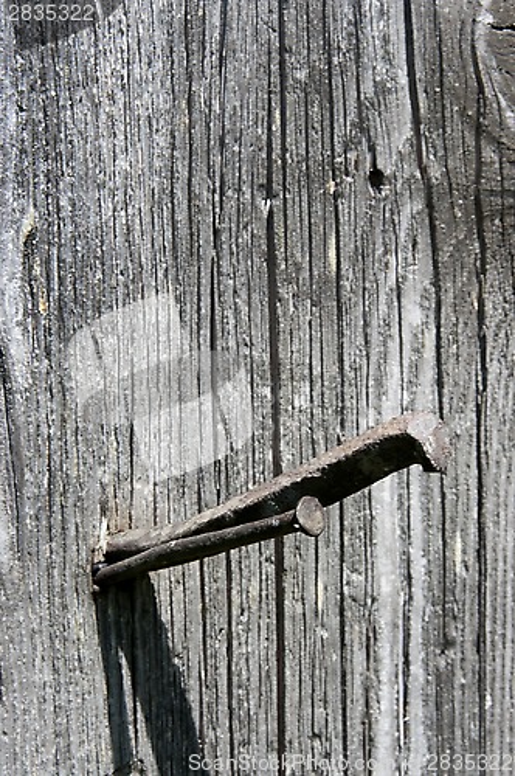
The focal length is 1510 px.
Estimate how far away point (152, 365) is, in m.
0.349
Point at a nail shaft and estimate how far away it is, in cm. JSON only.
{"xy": [311, 481], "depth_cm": 29.8}
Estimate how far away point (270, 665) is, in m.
0.357
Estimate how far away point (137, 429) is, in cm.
34.9
